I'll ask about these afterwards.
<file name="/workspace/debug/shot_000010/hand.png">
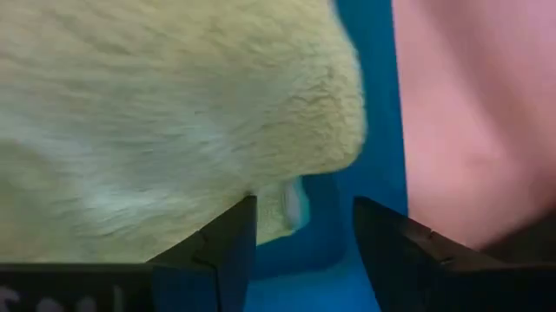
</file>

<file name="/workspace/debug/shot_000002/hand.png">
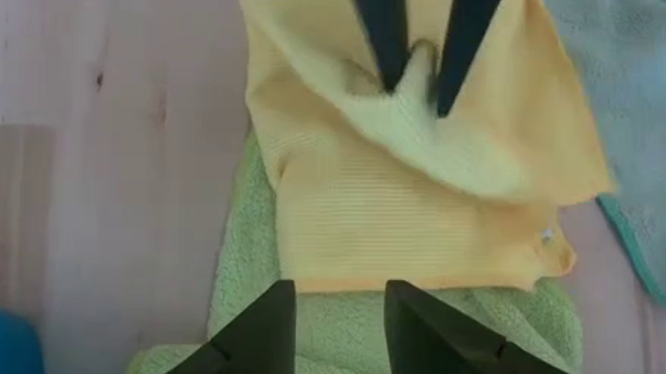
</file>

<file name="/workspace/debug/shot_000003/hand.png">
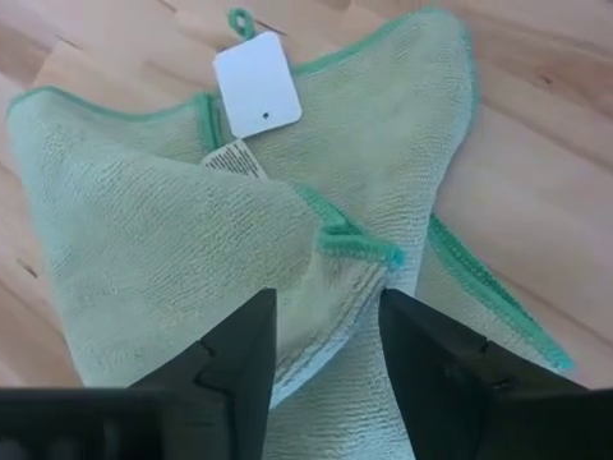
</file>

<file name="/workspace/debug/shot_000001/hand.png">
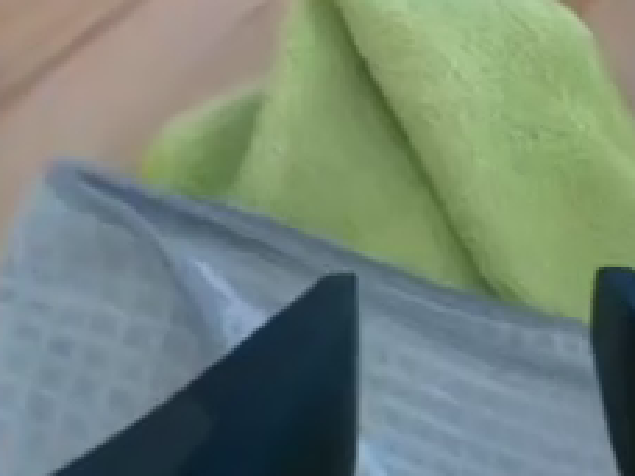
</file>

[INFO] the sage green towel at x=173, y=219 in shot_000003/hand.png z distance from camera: 0.16 metres
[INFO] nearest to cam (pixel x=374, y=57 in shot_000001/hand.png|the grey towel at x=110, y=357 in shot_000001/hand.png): the grey towel at x=110, y=357 in shot_000001/hand.png
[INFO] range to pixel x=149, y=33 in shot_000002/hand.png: 0.25 metres
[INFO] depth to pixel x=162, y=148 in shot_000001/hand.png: 0.23 metres
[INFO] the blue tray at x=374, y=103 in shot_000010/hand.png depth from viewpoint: 0.14 metres
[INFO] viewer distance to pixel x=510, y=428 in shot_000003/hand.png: 0.05 metres
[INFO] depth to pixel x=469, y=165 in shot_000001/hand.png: 0.24 metres
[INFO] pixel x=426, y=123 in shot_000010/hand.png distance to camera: 0.15 metres
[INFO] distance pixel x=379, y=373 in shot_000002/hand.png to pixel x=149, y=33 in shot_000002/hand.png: 0.20 metres
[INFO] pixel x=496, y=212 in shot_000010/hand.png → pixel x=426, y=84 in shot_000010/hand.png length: 0.09 metres
